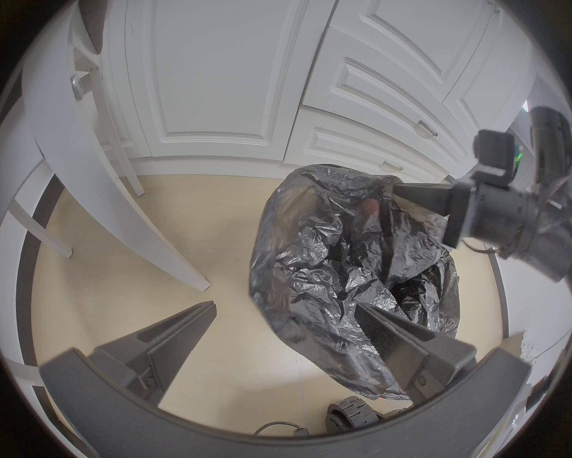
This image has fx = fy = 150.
Q1. Please identify which of point (x=379, y=133) and point (x=198, y=112) is nearest the camera.
A1. point (x=198, y=112)

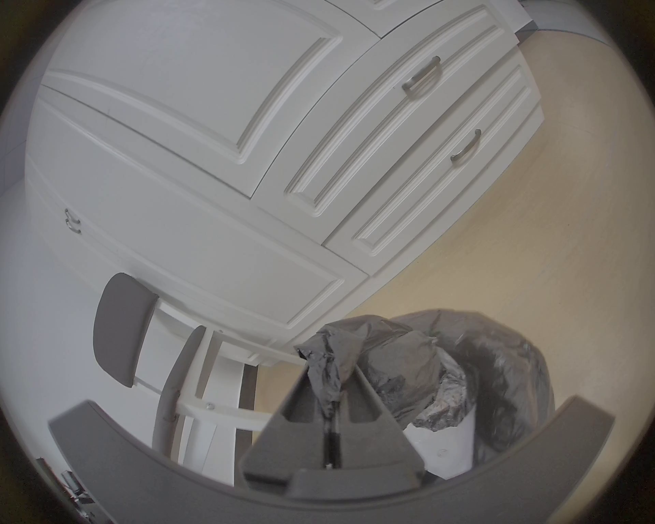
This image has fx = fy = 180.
Q2. Please identify which of point (x=214, y=206) and point (x=350, y=301) is nearest the camera.
A2. point (x=214, y=206)

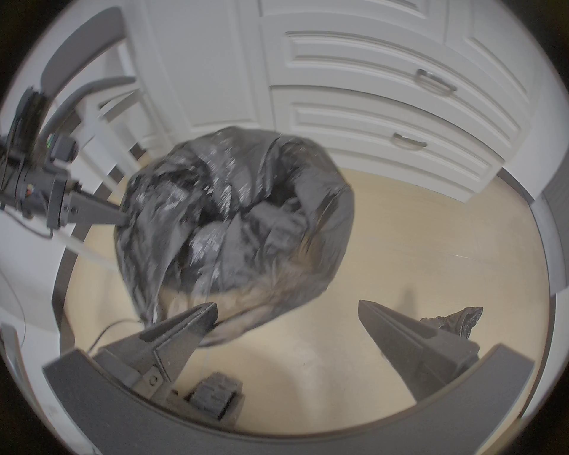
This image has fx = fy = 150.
Q3. Please identify which of point (x=359, y=202) and point (x=394, y=236) is nearest the camera.
A3. point (x=394, y=236)

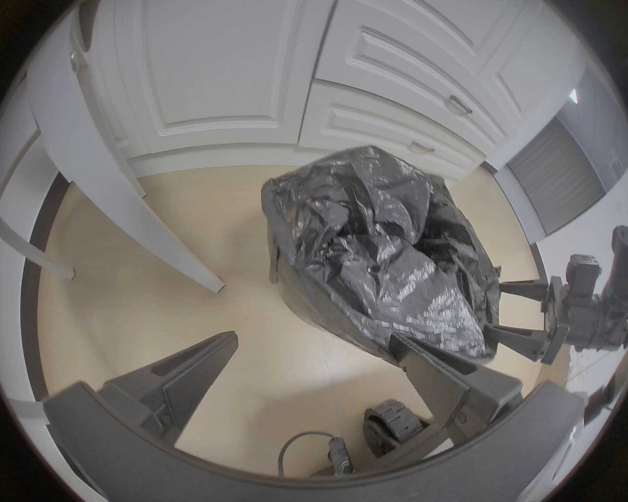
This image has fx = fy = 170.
Q4. Please identify which of point (x=293, y=352) and point (x=341, y=169) is nearest the camera.
A4. point (x=341, y=169)

